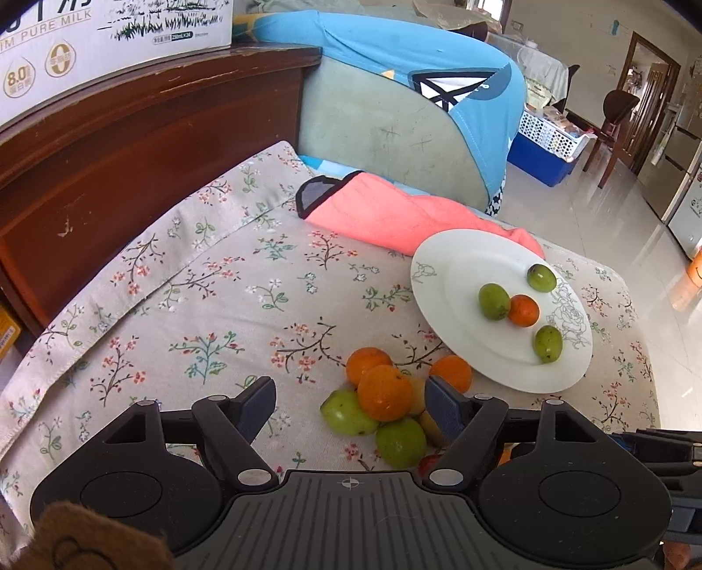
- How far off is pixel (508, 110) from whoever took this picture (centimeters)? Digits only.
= 33.9
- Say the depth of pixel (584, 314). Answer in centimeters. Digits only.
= 29.1
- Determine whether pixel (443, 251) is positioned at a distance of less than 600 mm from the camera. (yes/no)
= Yes.
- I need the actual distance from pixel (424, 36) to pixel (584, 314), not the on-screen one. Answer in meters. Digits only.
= 0.392
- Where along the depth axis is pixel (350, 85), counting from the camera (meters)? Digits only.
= 0.396
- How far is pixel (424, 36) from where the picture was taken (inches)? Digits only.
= 12.3
